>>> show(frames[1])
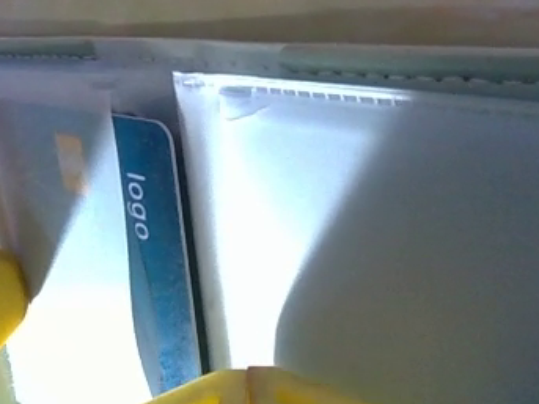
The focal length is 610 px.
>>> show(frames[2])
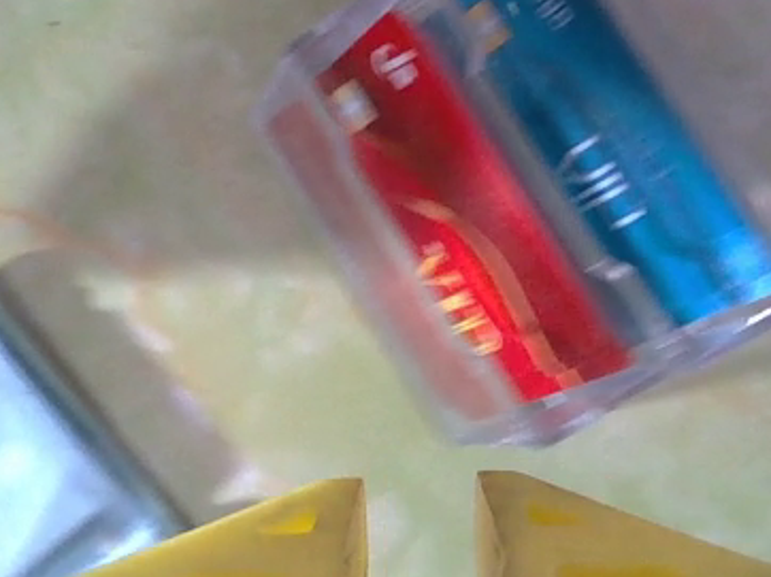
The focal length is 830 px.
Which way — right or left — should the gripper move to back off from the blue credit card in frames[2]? Left
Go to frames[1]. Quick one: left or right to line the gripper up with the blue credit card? Left
